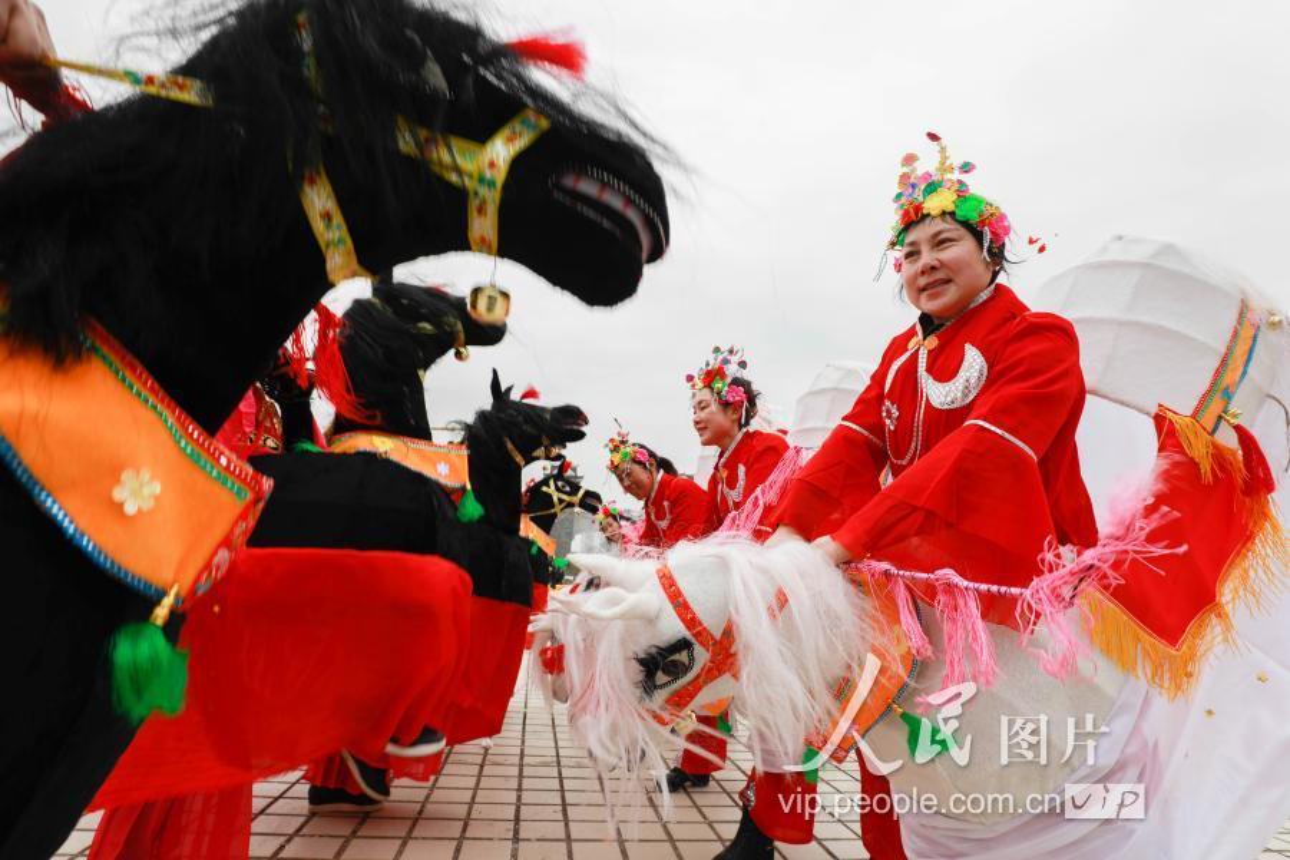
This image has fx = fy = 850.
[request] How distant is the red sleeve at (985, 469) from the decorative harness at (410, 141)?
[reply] approximately 0.90 meters
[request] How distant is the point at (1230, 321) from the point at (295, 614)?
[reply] approximately 1.62 meters
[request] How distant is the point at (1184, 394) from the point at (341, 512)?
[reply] approximately 1.48 meters
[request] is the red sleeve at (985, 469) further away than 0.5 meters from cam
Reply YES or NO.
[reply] YES
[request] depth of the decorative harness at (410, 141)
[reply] approximately 0.83 meters
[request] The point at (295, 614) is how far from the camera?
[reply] approximately 1.29 meters
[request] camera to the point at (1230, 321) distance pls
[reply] approximately 1.47 meters
